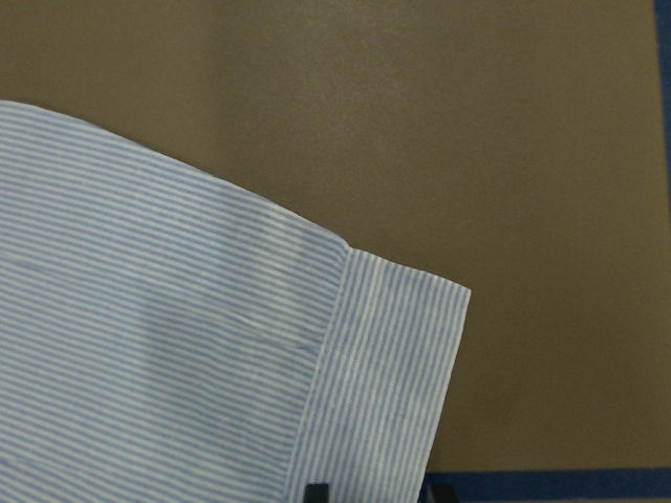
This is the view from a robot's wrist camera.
**How far does the camera sit from pixel column 295, row 34?**
0.178m.

**Pixel column 265, row 256 from pixel column 143, row 61, distance?**
0.086m.

**Please tell me the depth of pixel column 194, row 199 as seen from the camera.**
0.175m.

**Distance of pixel column 143, row 61 from the lens?**
0.179m.

**How far is pixel column 194, row 199 to pixel column 168, row 457?**
0.090m.

**the depth at pixel column 265, row 256?**
0.172m.

